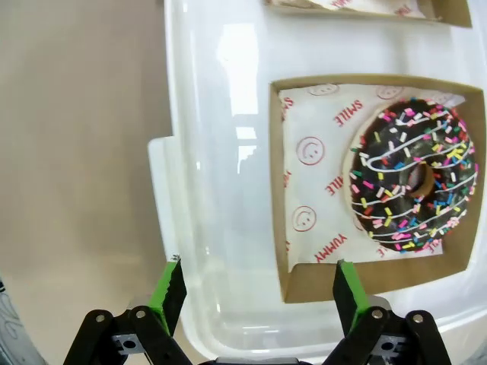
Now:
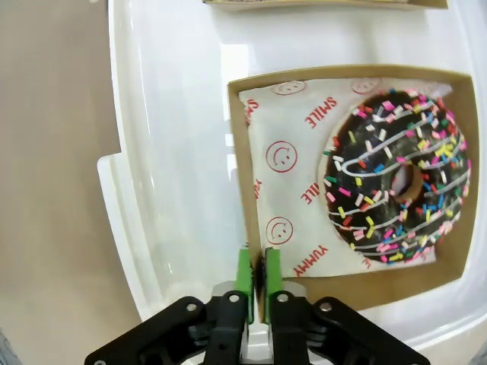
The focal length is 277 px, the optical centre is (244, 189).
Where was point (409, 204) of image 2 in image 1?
[421, 199]
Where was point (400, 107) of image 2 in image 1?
[420, 114]
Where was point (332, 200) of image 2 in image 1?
[357, 191]
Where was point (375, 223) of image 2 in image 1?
[392, 214]
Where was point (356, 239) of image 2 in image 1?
[375, 227]
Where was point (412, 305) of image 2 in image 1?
[419, 294]
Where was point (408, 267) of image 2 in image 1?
[417, 257]
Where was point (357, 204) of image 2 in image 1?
[378, 195]
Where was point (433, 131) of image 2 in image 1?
[446, 137]
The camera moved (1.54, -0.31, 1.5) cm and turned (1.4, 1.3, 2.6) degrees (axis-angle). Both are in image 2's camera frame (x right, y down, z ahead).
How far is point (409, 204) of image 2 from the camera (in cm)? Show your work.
Match in image 1: (421, 199)
Lens distortion: too large to triangulate
Estimated depth ~ 12.7 cm
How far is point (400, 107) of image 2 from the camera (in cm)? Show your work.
Match in image 1: (420, 114)
Lens distortion: too large to triangulate
Estimated depth ~ 11.2 cm
